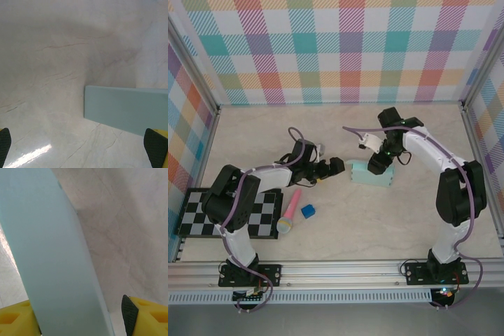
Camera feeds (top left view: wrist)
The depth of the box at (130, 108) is 5.1 inches.
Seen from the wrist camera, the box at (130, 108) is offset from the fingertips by 2.0 inches to the right.
